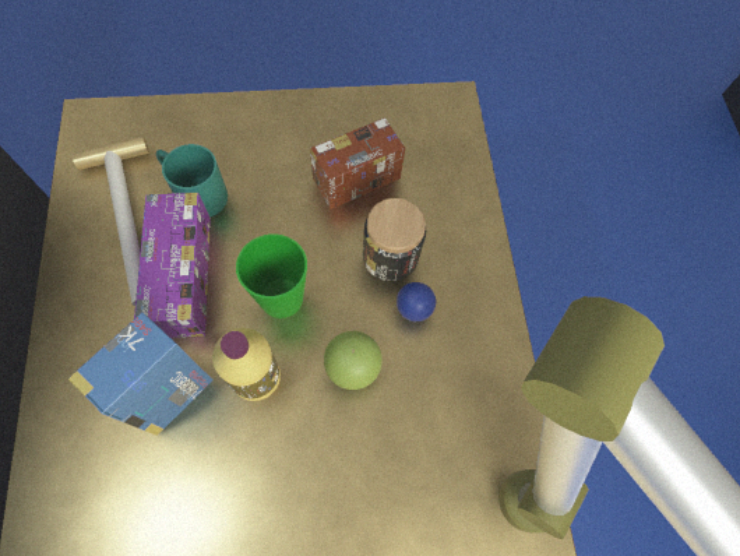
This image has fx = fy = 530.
farther from camera: the spot at pixel (x=665, y=383) or the hammer at (x=119, y=197)?

the spot at pixel (x=665, y=383)

For this image, determine the depth of the cup at (x=274, y=274). In centimeters, please. No need to be exact.

78 centimetres

How far is the cup at (x=274, y=274) away from the ball at (x=416, y=302) (centimeters)? No need to be exact.

21 centimetres

Is the spot at pixel (x=701, y=477) nearer the camera than the spot at pixel (x=373, y=363), or is it the reverse?

the spot at pixel (x=701, y=477)

distance from camera to the ball at (x=416, y=302) (centimeters)? No need to be exact.

74 centimetres

Length of the straight line joining the hammer at (x=119, y=197) and the box at (x=356, y=162) (centimeters)? No need to be exact.

36 centimetres

What's the 3D distance the spot at pixel (x=701, y=477) to the spot at pixel (x=373, y=363) (centimeters)? No need to be exact.

44 centimetres

Need to know the nearer one: the spot at pixel (x=178, y=437) or the spot at pixel (x=691, y=133).

the spot at pixel (x=178, y=437)

